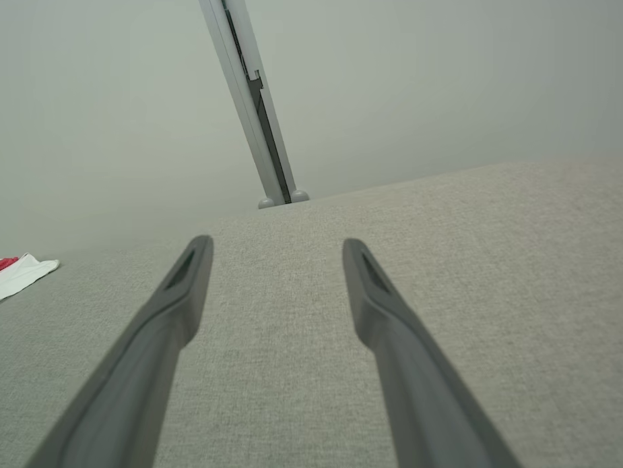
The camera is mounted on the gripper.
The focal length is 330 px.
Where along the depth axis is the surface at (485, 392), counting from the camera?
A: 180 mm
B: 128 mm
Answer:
A
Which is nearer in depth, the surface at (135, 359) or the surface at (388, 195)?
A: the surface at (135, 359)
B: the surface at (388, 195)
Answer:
A
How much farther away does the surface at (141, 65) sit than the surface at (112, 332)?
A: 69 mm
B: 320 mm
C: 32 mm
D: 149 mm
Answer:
B
